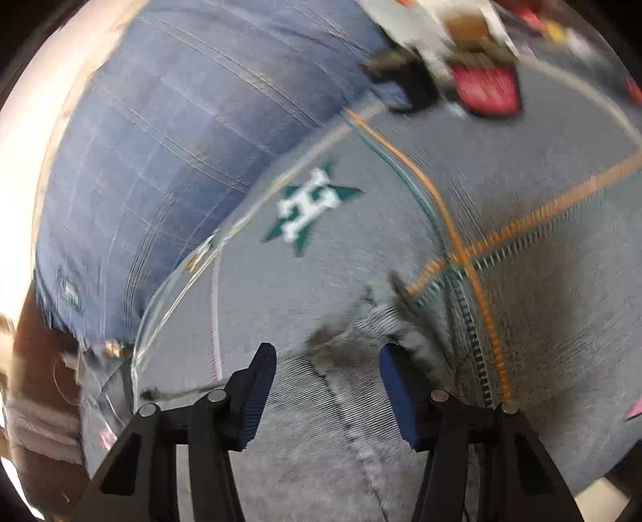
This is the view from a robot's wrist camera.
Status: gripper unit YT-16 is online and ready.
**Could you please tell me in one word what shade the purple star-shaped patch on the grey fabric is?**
Green

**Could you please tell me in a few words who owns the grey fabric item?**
The photo can't show that.

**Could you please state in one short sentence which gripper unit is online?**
The gripper unit online is YT-16.

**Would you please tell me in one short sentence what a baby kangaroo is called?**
A baby kangaroo is called a joey.

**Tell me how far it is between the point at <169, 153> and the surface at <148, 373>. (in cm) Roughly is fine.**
Close to 39 centimeters.

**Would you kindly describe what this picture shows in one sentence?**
A black two-fingered gripper is reaching toward a bunched grey fabric item with coloured stitching and a star-shaped patch, with blue denim-like fabric beside it.

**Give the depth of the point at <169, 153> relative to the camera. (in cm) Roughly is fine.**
Roughly 31 centimeters from the viewpoint.

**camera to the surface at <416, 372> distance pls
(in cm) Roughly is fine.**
Depth: 9 centimeters.

